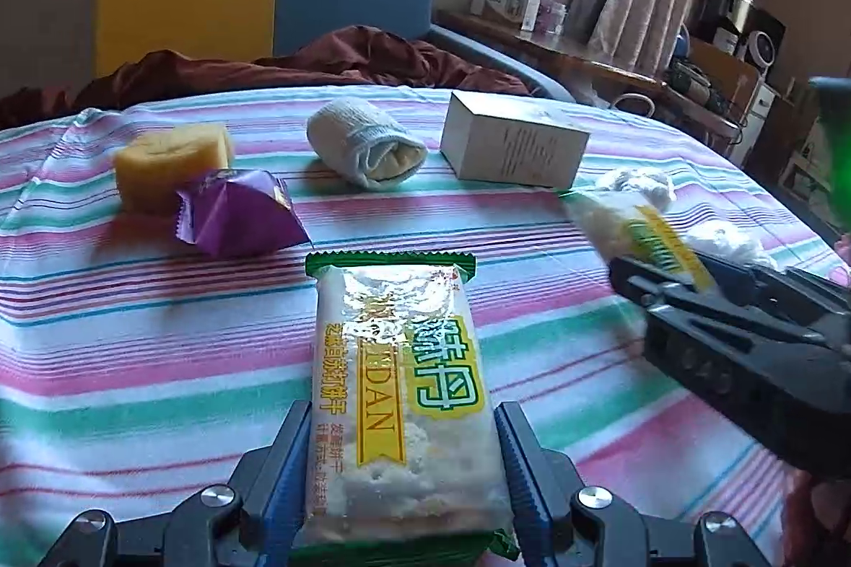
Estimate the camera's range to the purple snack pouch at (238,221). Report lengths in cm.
17.3 cm, roughly.
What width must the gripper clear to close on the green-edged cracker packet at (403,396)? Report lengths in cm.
Somewhere near 4.4 cm.
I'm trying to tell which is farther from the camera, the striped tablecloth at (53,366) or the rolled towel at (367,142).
Probably the rolled towel.
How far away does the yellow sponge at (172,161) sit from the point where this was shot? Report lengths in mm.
The depth is 183 mm.
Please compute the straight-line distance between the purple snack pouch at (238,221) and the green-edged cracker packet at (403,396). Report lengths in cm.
About 10.9 cm, straight-line.
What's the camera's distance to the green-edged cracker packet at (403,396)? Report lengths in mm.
109 mm, roughly.
